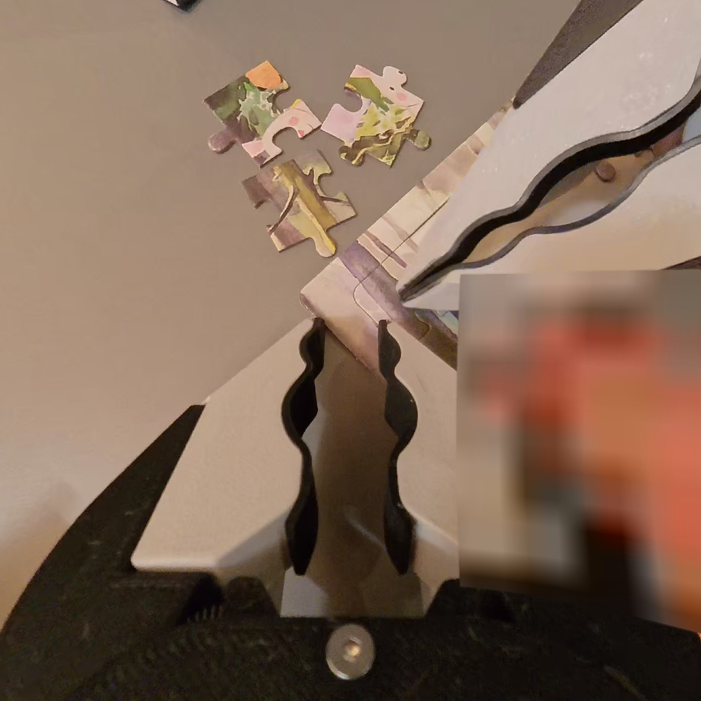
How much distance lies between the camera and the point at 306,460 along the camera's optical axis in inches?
3.18

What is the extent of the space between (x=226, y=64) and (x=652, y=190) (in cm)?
16.0

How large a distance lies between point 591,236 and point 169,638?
0.124m

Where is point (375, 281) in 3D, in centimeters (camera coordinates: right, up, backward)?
(1.0, 2.6, -16.0)

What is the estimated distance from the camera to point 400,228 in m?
0.165

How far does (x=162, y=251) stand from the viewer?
0.153m

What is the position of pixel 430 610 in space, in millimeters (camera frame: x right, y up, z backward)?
(11, -37, -57)

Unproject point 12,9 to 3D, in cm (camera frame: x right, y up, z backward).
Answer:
(-12.8, 12.9, -16.6)

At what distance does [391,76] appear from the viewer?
177mm

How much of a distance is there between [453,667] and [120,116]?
0.648 feet

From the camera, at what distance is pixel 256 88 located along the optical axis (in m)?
0.170

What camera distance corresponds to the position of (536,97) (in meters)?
0.112

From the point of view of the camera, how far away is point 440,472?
0.255 feet

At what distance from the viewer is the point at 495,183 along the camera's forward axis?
0.396 ft

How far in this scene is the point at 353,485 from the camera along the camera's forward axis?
14.4 cm
